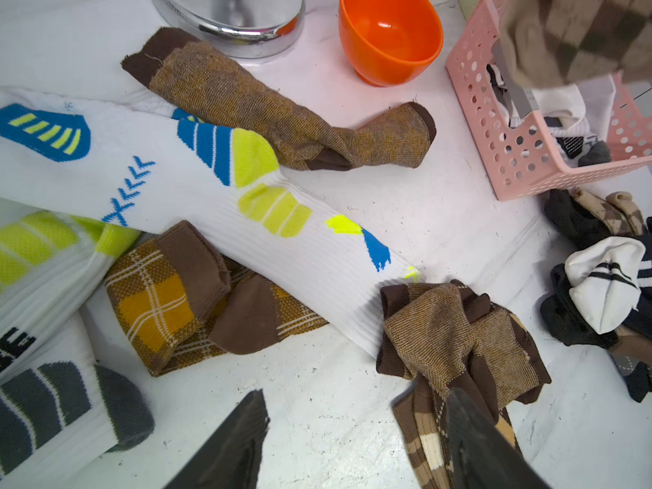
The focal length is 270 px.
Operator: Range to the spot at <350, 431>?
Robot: approx. 0.213 meters
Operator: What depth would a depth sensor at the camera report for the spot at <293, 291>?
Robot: approx. 0.200 meters
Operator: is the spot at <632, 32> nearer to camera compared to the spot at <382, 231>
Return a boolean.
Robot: true
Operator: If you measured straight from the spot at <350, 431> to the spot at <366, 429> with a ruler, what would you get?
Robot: approx. 0.014 meters
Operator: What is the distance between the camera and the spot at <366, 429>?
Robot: approx. 0.216 meters
